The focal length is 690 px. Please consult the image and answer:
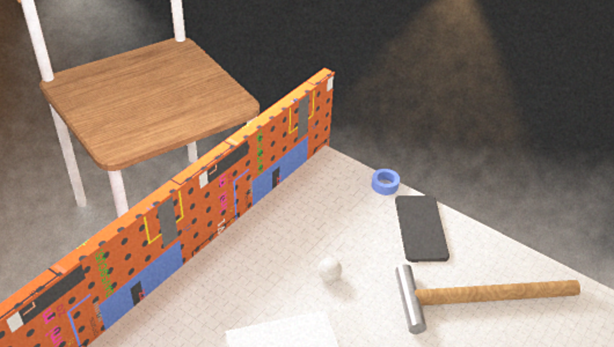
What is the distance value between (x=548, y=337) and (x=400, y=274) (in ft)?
0.767

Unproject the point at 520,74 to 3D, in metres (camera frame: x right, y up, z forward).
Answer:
(0.881, 0.409, 2.823)

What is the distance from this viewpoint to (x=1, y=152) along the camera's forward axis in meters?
2.348

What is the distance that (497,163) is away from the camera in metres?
2.397

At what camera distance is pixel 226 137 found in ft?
8.035

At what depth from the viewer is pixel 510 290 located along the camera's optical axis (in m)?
1.010

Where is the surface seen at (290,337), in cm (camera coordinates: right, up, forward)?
(-2.3, -22.0, 92.6)

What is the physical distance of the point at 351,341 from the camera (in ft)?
3.163

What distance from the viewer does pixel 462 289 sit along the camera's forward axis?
3.303ft

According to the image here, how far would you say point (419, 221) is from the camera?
3.719ft

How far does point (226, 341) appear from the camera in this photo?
945 millimetres

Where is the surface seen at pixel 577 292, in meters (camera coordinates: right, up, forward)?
(0.410, -0.180, 1.020)

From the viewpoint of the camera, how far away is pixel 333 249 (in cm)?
109.3
